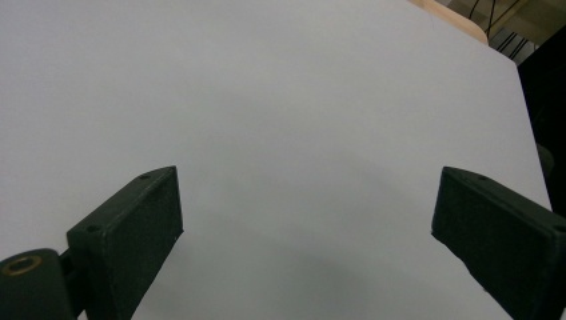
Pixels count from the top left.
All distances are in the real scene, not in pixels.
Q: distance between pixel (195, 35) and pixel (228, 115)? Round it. 2 inches.
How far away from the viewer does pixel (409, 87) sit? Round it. 8 inches.
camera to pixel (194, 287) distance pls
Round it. 4 inches.
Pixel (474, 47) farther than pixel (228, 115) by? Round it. 5 inches.
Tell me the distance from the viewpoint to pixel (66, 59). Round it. 5 inches.
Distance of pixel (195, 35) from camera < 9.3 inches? Yes.
